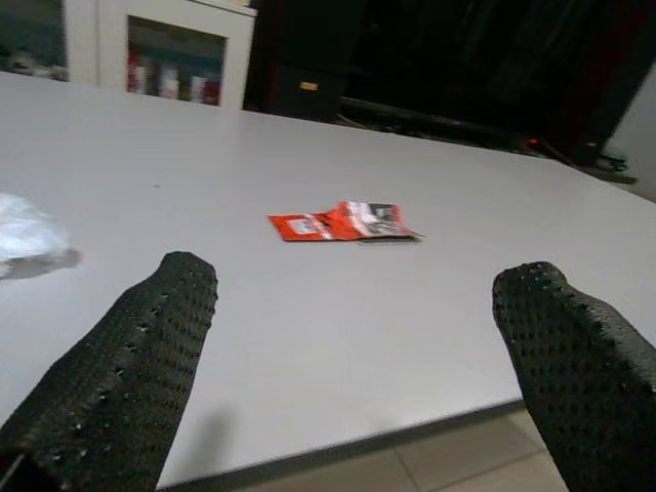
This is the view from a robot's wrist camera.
Q1. For this image, is the camera closer to pixel [295, 329] or not, when compared with the wrapper near [343, 221]?
A1. Yes.

Q2. Pixel [515, 308] or pixel [127, 341], which one's closer? Use a full sentence.
A2. Checking pixel [127, 341] against pixel [515, 308], the one with less depth is pixel [127, 341].

Q3. Which is closer to where the photo was taken from, pixel [180, 40] or pixel [554, 449]? Use a full sentence.
A3. Weighing pixel [180, 40] against pixel [554, 449] for camera distance, the nearer is pixel [554, 449].

